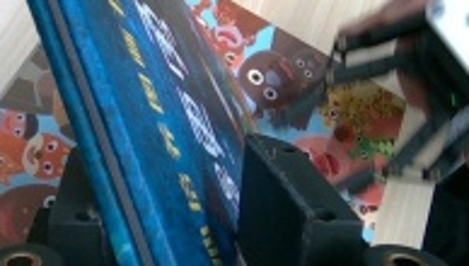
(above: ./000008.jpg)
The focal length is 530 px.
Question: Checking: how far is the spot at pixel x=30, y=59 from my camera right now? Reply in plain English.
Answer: Relative to the camera, the spot at pixel x=30, y=59 sits at a depth of 32.4 centimetres.

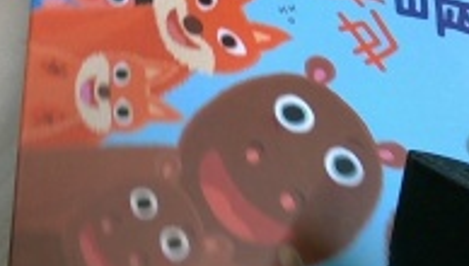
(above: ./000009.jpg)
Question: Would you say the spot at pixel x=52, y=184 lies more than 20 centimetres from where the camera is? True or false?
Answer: false

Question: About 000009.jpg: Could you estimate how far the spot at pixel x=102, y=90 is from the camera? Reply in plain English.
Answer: By my estimate, the spot at pixel x=102, y=90 is 9.6 centimetres from the camera.

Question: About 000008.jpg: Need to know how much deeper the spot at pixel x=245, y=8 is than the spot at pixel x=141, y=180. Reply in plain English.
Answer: The range offset of the spot at pixel x=245, y=8 beyond the spot at pixel x=141, y=180 is 37.8 centimetres.

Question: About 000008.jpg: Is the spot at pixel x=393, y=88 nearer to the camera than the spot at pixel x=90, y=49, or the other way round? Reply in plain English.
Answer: Of the spot at pixel x=90, y=49 and the spot at pixel x=393, y=88, the one in front from the camera's view is the spot at pixel x=90, y=49.

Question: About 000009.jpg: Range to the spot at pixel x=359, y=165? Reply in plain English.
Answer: From the lens, the spot at pixel x=359, y=165 is about 10.6 centimetres away.

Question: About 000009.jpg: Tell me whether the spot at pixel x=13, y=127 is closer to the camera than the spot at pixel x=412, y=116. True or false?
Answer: false

